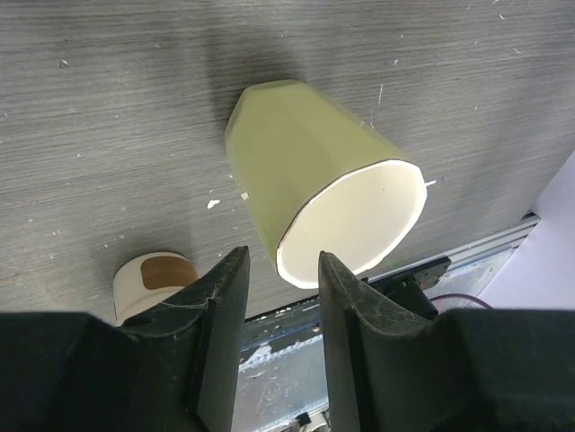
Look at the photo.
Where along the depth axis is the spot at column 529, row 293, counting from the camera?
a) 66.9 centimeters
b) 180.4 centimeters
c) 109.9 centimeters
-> a
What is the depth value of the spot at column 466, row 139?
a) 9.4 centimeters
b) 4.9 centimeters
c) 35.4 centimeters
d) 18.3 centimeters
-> c
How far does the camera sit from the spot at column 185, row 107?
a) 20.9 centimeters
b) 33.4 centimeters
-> a
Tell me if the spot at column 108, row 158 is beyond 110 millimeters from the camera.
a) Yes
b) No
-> a
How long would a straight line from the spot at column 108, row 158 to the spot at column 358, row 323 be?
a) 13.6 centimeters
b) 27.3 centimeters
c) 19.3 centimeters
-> c
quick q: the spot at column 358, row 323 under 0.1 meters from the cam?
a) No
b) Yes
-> b
